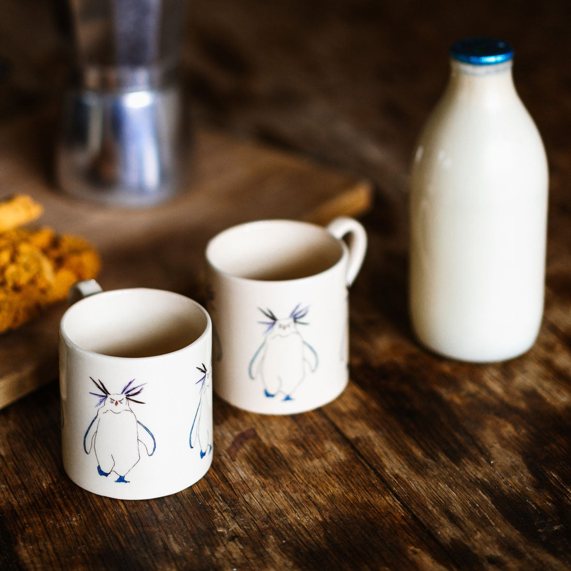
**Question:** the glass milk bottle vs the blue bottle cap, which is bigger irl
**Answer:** glass milk bottle

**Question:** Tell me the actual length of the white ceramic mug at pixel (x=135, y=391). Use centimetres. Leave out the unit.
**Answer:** 10.7

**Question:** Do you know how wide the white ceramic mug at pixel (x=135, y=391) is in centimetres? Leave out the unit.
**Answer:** 7.7

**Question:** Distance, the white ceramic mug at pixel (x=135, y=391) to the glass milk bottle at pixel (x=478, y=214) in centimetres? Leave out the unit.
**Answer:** 22.7

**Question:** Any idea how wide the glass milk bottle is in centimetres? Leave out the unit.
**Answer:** 7.7

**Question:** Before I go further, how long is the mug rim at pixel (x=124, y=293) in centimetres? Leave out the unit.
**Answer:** 7.8

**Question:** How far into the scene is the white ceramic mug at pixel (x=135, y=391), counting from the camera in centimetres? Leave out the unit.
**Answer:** 58.3

